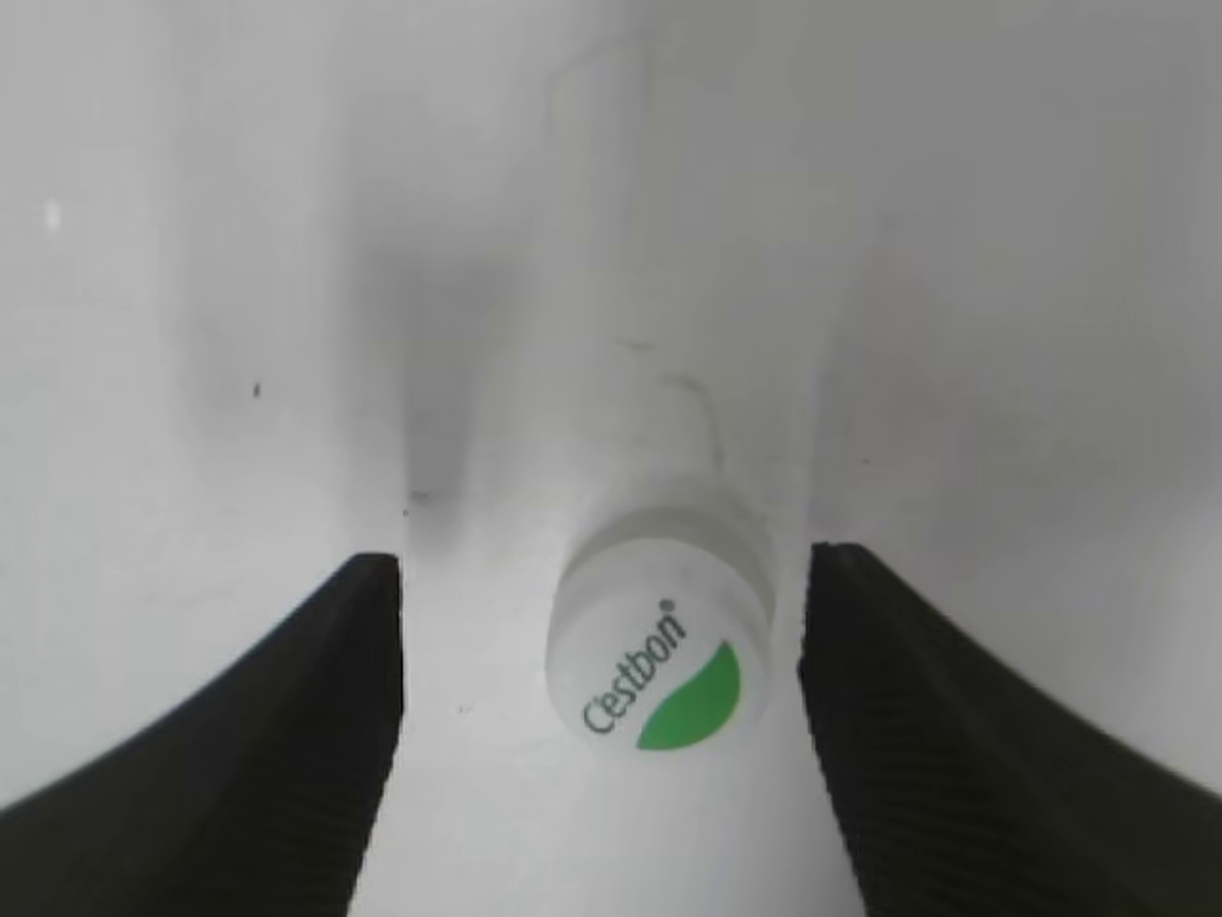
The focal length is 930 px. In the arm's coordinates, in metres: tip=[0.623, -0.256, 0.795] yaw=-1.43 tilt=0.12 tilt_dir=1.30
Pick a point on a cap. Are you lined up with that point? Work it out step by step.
Cap: at (659, 650)
Spot straight below the gripper: (606, 620)
Error right in the picture ~ 0.007 m
Error up in the picture ~ -0.003 m
Picture right, in the arm's axes = (cos(yaw), sin(yaw)) = (cos(-1.43), sin(-1.43)) = (0.140, -0.990)
Picture up, in the arm's axes = (-sin(yaw), cos(yaw)) = (0.990, 0.140)
Move = error right * picture right + error up * picture up = 0.007 * (0.140, -0.990) + (-0.003) * (0.990, 0.140) = (-0.002, -0.007) m
Target = tip + move = (0.623, -0.256) + (-0.002, -0.007) = (0.621, -0.263) m
Length of the move = sqrt((-0.002)**2 + (-0.007)**2) = 0.007 m
Lined up (within 0.02 m)? 0.007 < 0.02, so yes
